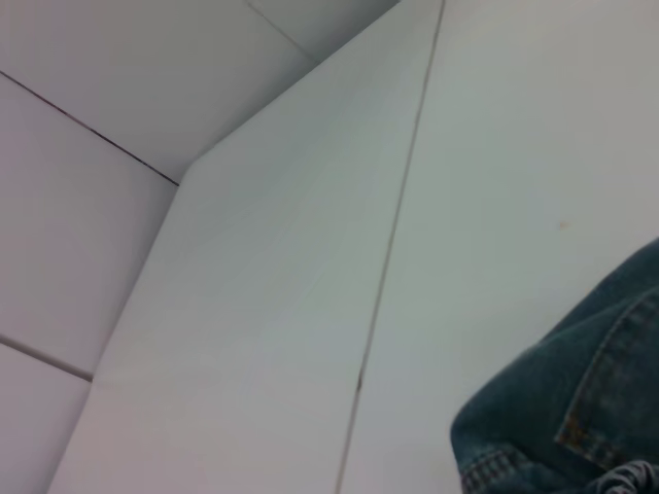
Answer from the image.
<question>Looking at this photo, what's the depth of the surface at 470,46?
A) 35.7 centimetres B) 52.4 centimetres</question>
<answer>B) 52.4 centimetres</answer>
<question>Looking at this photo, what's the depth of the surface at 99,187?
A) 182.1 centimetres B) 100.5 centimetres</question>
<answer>B) 100.5 centimetres</answer>
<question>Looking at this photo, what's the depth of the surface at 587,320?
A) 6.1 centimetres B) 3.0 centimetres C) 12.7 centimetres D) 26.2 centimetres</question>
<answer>D) 26.2 centimetres</answer>
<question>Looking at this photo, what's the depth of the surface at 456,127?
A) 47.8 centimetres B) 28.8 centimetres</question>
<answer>A) 47.8 centimetres</answer>
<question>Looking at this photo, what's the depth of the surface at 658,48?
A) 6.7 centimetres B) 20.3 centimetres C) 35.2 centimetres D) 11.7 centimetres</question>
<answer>C) 35.2 centimetres</answer>
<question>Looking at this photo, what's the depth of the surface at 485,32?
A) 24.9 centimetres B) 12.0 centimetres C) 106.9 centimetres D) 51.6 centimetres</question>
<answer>D) 51.6 centimetres</answer>
